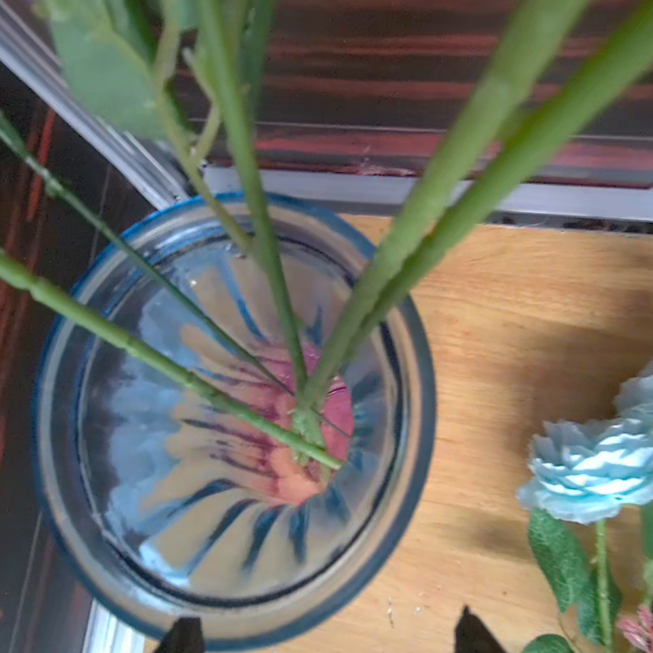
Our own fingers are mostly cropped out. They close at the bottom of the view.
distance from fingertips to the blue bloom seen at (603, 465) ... 7.5 inches
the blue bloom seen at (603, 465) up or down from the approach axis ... down
